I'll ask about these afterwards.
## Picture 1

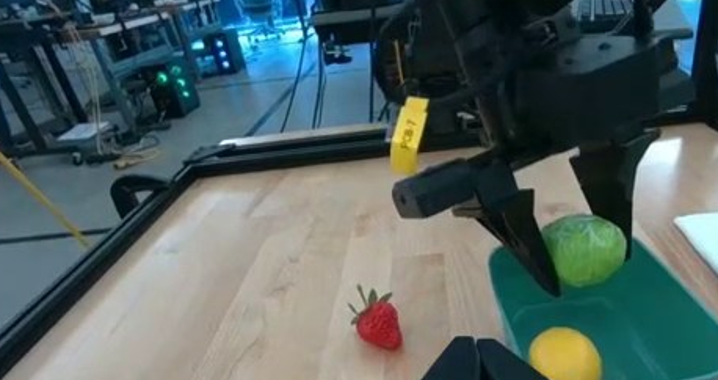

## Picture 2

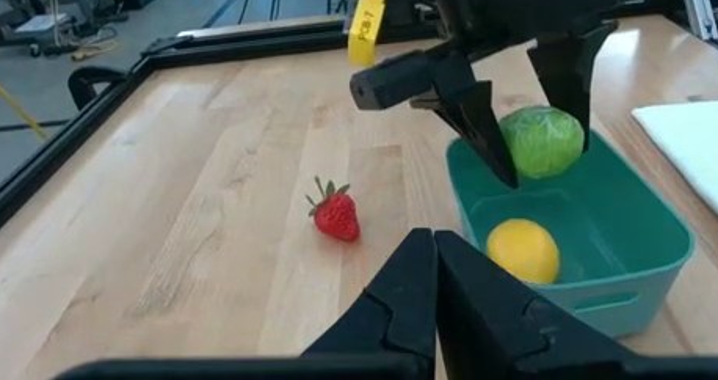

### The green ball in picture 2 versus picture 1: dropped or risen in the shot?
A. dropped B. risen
B.

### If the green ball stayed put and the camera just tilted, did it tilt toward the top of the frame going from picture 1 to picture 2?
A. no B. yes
A.

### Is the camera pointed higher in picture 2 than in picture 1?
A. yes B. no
B.

